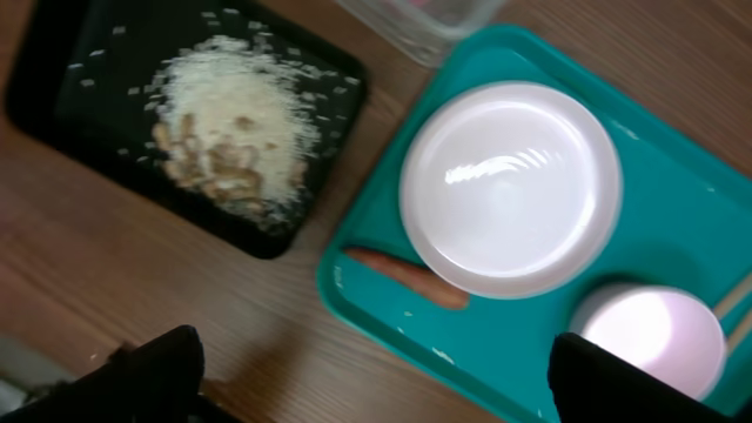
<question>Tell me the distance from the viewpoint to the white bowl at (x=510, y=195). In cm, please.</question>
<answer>34.4 centimetres</answer>
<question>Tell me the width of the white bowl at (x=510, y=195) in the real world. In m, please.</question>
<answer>0.187 metres</answer>
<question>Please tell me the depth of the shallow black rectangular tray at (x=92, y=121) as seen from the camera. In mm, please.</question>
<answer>352 millimetres</answer>
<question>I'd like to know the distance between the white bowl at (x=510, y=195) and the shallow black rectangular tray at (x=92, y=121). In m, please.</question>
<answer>0.392 metres</answer>
